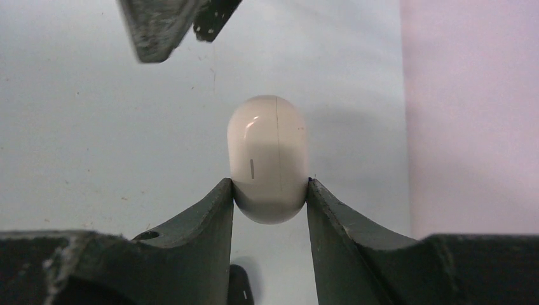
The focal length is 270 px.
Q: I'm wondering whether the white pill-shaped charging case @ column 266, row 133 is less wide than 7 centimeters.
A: yep
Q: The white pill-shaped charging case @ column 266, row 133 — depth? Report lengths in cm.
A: ~12.6 centimeters
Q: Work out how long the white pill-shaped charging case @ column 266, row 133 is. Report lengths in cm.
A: ~6.5 centimeters
